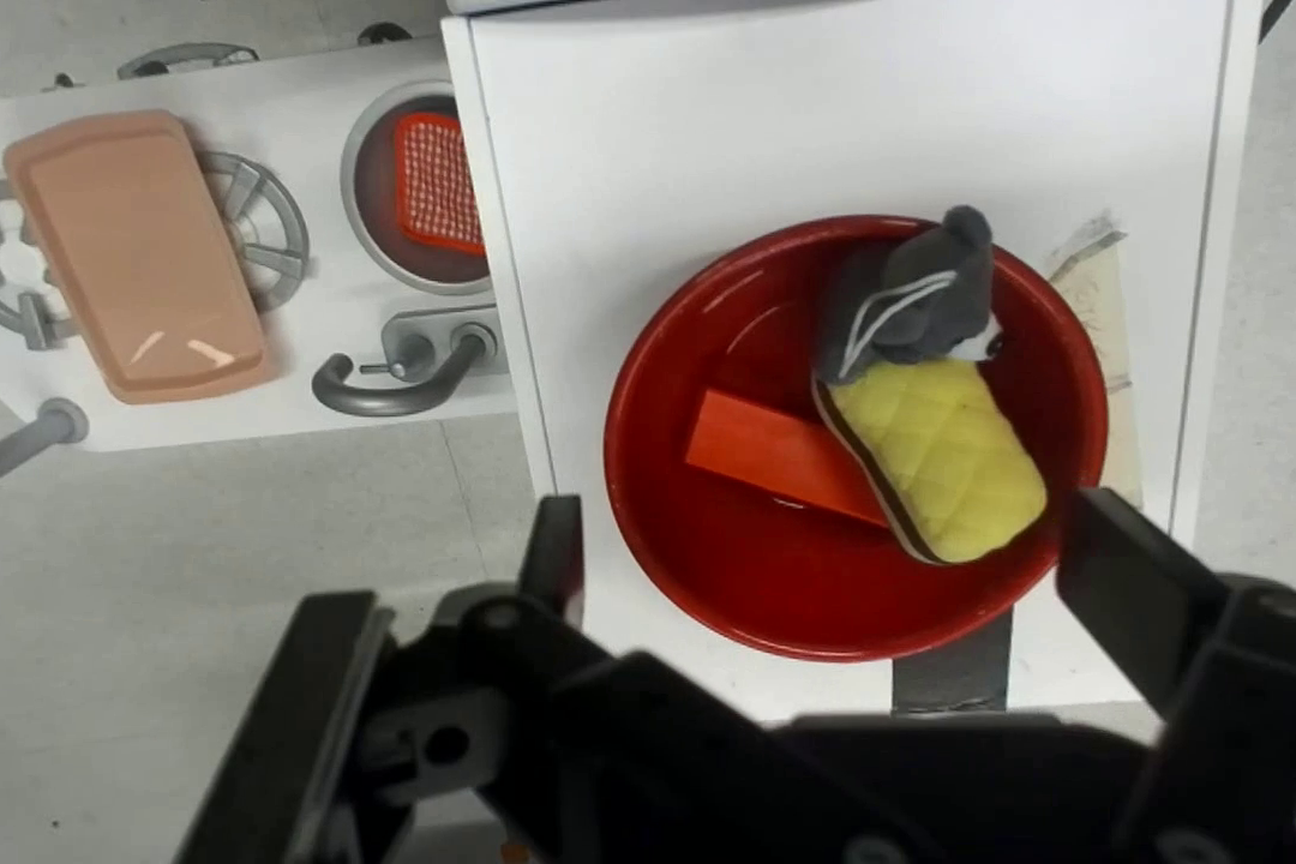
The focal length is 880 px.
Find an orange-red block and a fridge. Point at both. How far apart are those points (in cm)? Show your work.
Orange-red block: pixel (765, 451), depth: about 31.9 cm
Fridge: pixel (645, 132), depth: about 30.1 cm
Gap in the image plane: about 11.8 cm
Depth gap = 31.9 - 30.1 = 1.8 cm
Distance = sqrt(gap in the image plane^2 + depth gap^2) = sqrt(11.8^2 + 1.8^2) = 11.9 cm
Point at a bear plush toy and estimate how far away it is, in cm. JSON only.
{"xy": [921, 295], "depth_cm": 23.6}
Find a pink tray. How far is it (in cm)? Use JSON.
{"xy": [142, 259], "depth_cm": 69.9}
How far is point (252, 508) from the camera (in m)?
1.363
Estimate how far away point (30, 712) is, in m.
1.545
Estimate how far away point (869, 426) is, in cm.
28.3
